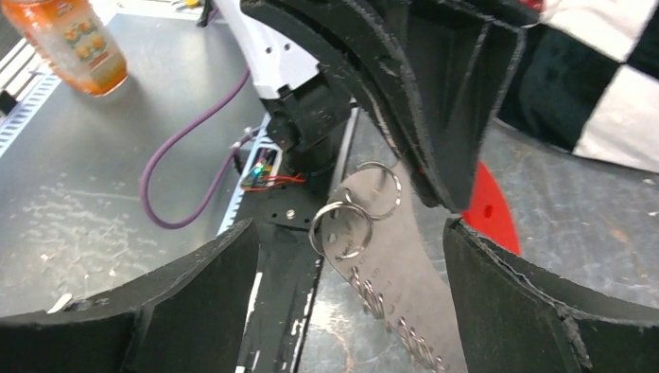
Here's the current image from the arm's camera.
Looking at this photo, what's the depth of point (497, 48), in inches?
6 inches.
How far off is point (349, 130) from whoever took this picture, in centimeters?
56 centimeters.
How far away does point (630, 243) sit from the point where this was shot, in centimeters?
45 centimeters.
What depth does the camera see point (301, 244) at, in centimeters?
48 centimeters.
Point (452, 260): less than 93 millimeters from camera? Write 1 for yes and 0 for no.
0
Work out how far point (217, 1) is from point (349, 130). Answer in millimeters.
244 millimeters.
